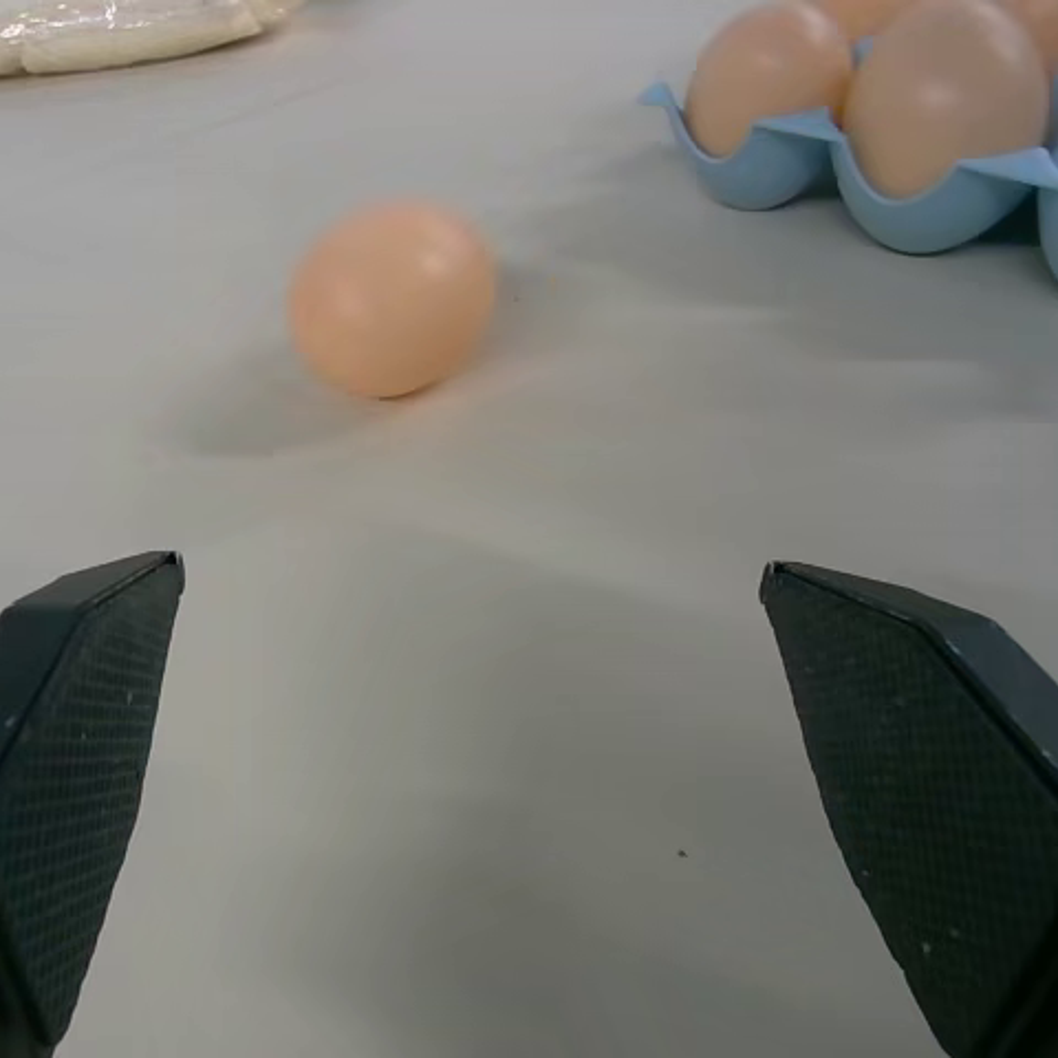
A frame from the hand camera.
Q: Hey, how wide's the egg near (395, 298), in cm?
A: That'd be about 5cm.
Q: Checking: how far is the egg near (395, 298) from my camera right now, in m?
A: That's 0.18m.
